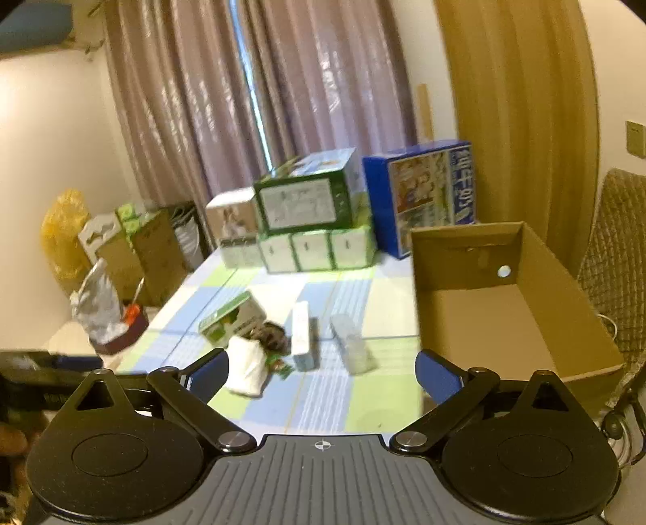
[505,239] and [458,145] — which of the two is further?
[458,145]

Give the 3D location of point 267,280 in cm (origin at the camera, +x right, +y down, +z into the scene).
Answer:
(-12.9, 0.3, 70.1)

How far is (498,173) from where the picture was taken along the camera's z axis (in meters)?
0.69

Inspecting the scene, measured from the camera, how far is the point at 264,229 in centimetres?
71.1

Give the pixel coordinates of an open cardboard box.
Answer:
(509,307)

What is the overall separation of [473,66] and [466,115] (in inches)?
5.62

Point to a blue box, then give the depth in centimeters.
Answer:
[428, 193], 62.7 centimeters

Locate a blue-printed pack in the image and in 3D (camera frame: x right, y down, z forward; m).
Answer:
[350, 343], at (0.038, 0.088, 0.407)

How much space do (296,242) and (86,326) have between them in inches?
41.75

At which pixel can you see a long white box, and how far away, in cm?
(302, 335), 46.1 cm

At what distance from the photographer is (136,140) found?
162.4cm

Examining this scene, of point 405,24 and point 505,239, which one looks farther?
point 405,24

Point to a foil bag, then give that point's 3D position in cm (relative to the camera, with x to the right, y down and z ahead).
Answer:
(99,307), at (-98.2, 12.5, 106.1)

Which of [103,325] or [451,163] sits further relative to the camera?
[103,325]

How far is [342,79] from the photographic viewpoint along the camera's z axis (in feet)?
4.24

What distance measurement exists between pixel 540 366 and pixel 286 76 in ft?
5.29

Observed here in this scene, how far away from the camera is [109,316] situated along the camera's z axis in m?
1.08

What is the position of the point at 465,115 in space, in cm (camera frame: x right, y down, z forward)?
(36.8, -42.2, 63.4)

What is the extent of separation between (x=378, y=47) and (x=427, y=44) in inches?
25.17

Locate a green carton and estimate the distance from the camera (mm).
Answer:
(232, 318), 510 mm

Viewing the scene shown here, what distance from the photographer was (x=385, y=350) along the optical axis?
1.479 ft

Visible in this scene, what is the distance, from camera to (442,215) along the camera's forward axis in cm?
66.9

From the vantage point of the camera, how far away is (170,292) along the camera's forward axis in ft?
4.63
